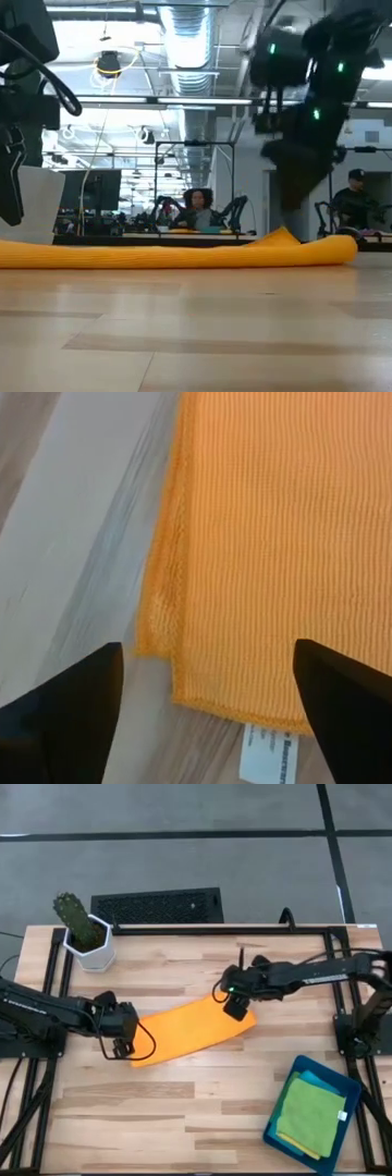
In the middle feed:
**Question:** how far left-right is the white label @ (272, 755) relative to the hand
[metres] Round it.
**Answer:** 0.03 to the right

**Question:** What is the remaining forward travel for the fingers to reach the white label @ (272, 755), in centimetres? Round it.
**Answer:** 2

